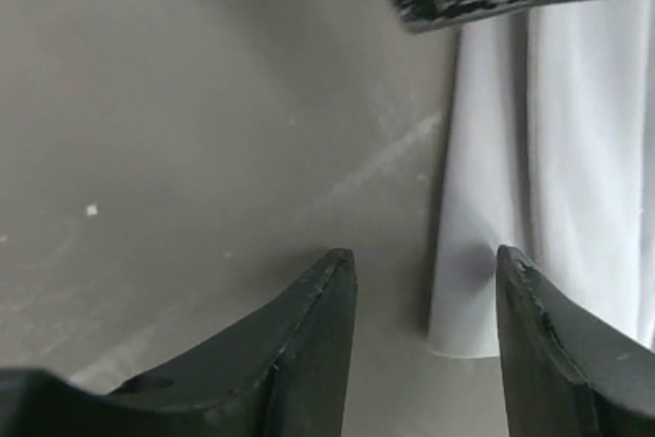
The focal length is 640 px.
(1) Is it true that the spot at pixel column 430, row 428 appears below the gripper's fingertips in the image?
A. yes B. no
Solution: A
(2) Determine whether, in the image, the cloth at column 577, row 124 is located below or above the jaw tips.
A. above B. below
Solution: A
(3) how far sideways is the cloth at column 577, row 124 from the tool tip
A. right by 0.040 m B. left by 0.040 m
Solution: A
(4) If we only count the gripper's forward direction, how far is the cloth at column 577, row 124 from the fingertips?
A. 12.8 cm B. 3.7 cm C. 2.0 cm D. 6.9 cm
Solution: B
